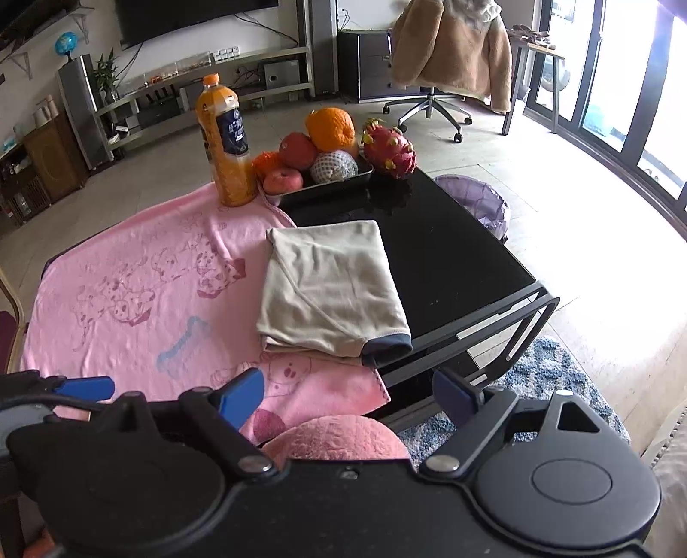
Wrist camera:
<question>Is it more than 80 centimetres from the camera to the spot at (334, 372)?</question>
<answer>no</answer>
